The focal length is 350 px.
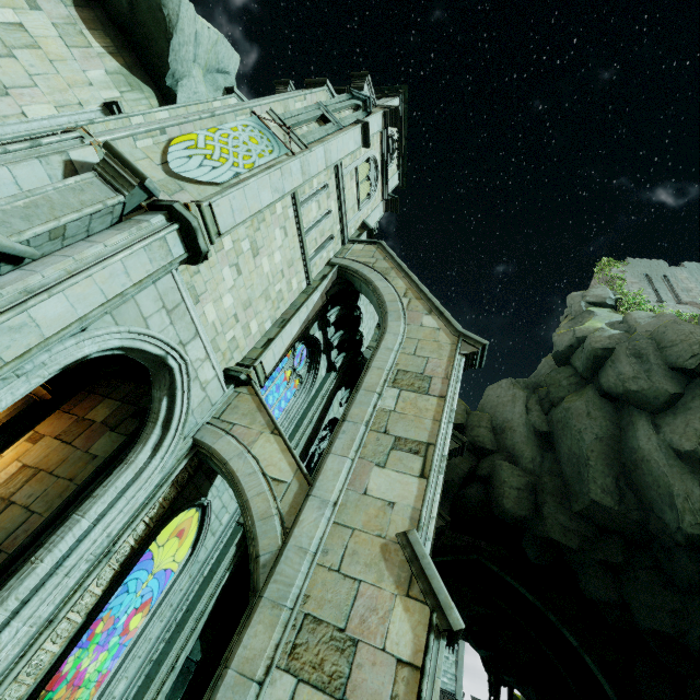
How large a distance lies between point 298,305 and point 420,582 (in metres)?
8.52

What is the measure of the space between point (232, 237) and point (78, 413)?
6.46 meters

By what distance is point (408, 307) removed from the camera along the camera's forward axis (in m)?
10.9

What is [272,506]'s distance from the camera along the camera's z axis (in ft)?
20.8

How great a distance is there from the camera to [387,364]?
8.87m

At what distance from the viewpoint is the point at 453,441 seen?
12.0 meters

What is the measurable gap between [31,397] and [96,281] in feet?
22.3

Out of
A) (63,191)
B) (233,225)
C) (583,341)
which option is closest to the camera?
(63,191)

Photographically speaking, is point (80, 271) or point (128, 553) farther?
point (128, 553)

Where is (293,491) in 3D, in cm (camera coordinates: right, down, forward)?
(-105, 265, 655)

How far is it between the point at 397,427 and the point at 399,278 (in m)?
6.54

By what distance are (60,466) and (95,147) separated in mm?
7058

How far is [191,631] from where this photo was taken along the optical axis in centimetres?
866

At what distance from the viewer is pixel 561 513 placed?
1465 centimetres

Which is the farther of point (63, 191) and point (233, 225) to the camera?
point (233, 225)

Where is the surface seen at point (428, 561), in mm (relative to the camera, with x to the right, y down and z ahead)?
(1186, 3210, 5309)

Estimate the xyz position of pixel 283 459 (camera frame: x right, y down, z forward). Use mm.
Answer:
(-1342, 2229, 7098)

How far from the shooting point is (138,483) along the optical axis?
6.59 metres

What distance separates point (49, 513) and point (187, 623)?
4.25 m

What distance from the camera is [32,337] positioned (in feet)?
14.6

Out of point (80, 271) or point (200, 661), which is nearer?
point (80, 271)

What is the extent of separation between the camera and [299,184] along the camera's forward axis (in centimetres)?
998

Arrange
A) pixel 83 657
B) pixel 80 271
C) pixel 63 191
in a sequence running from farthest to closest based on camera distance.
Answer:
pixel 83 657, pixel 63 191, pixel 80 271
